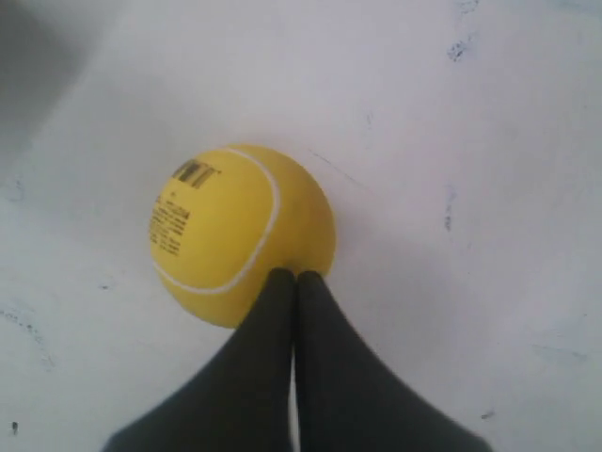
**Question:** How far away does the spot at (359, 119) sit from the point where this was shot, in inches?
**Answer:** 7 in

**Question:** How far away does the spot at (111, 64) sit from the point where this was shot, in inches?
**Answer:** 7 in

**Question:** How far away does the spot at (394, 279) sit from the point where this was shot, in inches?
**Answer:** 8 in

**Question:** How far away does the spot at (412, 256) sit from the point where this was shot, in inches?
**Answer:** 8 in

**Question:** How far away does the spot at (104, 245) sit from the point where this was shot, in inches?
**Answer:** 7 in

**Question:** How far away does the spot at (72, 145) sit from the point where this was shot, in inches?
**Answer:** 7 in

